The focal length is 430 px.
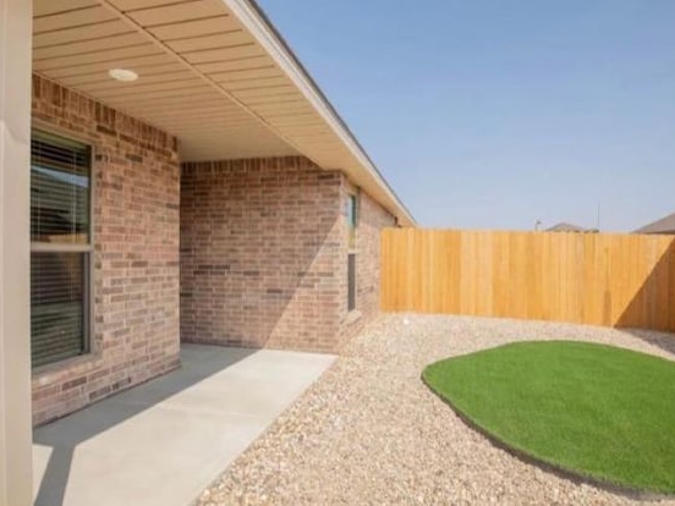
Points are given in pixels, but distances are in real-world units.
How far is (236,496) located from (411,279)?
9.33 meters

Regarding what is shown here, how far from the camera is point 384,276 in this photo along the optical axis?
1196 cm

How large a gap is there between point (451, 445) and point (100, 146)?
4610 mm

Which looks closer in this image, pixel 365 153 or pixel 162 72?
pixel 162 72

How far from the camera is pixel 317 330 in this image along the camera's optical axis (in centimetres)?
724

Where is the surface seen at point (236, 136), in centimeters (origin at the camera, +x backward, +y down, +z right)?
(-594, -160, -138)

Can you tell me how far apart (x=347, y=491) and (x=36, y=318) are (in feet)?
10.2

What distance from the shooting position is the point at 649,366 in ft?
22.3

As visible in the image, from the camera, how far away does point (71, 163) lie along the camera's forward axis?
172 inches

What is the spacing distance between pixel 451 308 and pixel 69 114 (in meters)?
9.74

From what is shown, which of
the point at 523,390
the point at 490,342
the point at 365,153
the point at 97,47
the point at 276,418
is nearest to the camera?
the point at 97,47

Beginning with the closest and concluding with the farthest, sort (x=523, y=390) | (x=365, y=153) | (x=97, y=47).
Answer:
(x=97, y=47) < (x=523, y=390) < (x=365, y=153)

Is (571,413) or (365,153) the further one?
(365,153)

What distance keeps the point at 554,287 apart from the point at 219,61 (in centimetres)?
1055

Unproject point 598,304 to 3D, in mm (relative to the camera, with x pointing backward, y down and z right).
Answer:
(-10973, 1319, 6613)

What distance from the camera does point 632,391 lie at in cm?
539

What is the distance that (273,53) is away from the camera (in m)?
3.10

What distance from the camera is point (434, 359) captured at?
23.0 ft

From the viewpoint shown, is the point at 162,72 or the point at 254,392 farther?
the point at 254,392

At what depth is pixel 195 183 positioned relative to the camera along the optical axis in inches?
303

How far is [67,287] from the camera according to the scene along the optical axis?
14.2 ft

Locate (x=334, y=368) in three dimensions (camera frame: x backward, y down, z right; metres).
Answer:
(-6.36, 1.70, -0.04)

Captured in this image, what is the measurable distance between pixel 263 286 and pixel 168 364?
2142 millimetres
